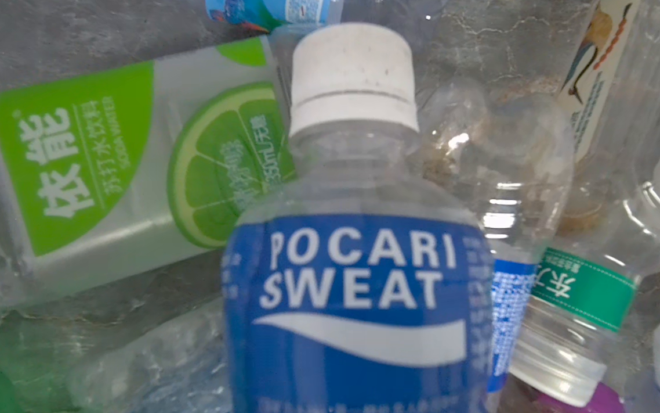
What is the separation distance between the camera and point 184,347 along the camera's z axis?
0.357 ft

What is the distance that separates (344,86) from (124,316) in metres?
0.132

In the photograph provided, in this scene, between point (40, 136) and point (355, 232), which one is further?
point (40, 136)

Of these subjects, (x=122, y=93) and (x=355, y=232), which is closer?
(x=355, y=232)

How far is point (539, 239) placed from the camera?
122 millimetres

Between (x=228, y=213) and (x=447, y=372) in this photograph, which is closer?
(x=447, y=372)

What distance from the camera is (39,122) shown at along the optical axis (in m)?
0.108

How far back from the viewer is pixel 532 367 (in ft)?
0.451

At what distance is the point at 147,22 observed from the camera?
165mm

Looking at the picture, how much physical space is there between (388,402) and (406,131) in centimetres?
5.4

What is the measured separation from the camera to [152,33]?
16.5 cm

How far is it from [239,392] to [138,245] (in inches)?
2.29

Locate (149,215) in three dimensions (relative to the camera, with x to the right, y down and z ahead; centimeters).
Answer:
(-4.8, 0.2, 10.9)

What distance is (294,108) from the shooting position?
94 mm

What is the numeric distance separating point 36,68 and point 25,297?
0.304 feet

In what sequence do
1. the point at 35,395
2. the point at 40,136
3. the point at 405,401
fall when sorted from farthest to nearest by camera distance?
the point at 35,395, the point at 40,136, the point at 405,401

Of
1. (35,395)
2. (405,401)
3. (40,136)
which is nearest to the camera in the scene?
(405,401)

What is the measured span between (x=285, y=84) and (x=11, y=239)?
0.081 m

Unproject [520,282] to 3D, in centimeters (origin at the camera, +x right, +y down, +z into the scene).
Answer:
(6.0, 2.2, 11.8)

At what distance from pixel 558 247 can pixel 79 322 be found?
0.188 meters

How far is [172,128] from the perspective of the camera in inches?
4.33

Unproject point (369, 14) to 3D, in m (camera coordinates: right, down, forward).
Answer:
(0.013, -0.057, 0.128)

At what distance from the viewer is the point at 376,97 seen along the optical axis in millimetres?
86
